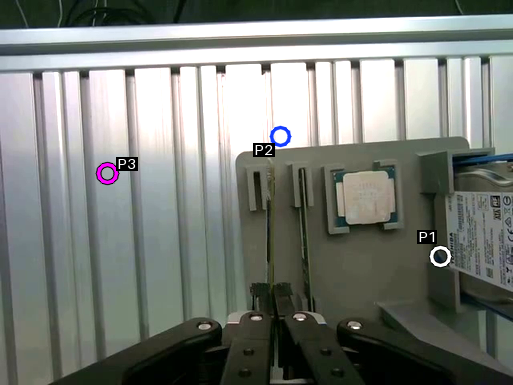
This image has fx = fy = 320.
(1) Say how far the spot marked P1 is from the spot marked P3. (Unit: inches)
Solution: ~11.6 in
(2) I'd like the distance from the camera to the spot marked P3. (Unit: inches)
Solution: ~10.9 in
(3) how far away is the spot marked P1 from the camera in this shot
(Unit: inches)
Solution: ~10.3 in
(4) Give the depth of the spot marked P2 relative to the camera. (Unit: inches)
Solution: ~10.9 in
